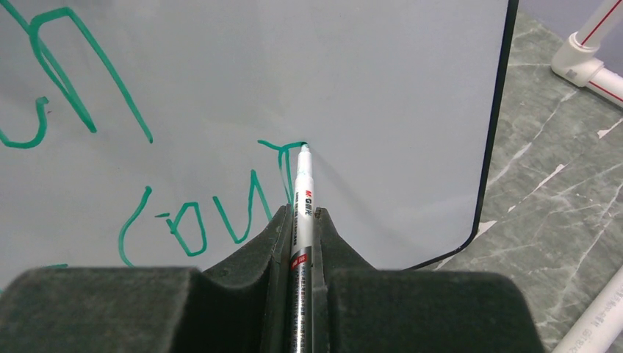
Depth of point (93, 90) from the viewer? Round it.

14 centimetres

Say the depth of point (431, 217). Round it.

26 centimetres

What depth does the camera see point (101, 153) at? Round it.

16 centimetres

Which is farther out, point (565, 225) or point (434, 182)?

point (565, 225)

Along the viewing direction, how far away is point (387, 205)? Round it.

24 centimetres

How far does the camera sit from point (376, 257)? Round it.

27 centimetres

